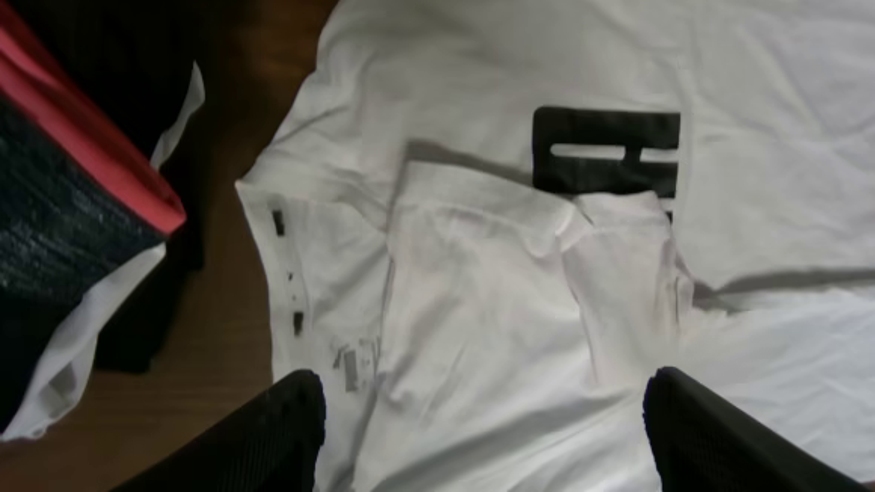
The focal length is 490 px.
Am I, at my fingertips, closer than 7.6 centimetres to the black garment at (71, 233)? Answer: No
